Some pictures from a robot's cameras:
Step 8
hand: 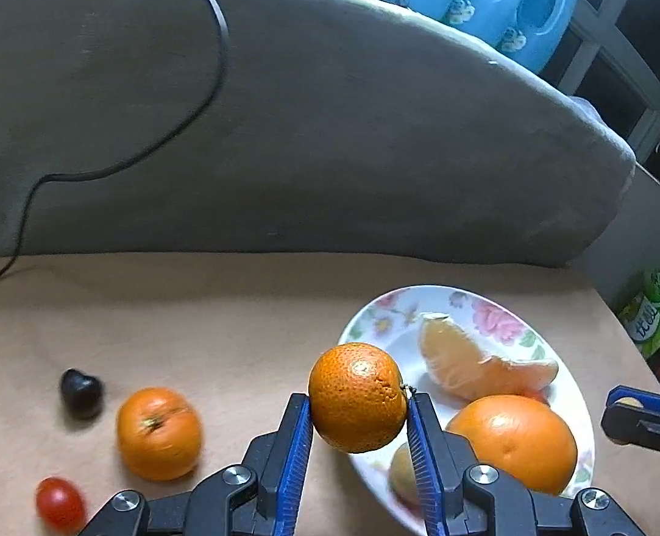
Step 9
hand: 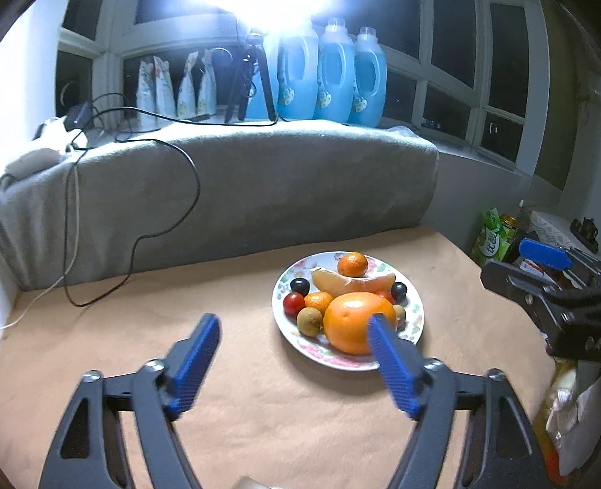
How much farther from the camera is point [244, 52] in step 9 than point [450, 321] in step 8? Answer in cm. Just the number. 11.3
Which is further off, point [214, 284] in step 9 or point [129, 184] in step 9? point [214, 284] in step 9
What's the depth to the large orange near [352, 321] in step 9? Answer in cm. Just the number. 21.1
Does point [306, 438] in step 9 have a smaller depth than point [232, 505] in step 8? no
